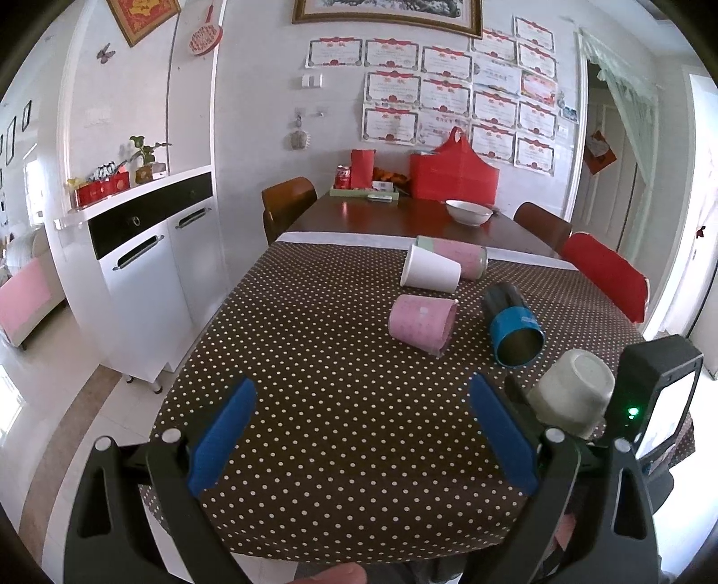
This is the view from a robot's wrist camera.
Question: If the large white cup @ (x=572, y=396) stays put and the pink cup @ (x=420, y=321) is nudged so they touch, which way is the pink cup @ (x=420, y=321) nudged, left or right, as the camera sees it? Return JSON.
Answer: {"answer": "right"}

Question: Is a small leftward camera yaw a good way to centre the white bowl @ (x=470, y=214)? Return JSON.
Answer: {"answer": "no"}

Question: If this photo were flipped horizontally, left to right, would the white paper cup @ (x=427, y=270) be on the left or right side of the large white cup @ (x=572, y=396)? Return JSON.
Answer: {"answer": "right"}

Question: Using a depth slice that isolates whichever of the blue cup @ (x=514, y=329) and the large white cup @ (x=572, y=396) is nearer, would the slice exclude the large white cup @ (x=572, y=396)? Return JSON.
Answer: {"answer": "no"}

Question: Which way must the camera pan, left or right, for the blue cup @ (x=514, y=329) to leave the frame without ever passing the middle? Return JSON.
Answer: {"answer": "left"}

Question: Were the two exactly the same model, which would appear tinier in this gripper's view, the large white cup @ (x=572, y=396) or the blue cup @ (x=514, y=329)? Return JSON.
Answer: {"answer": "the blue cup"}

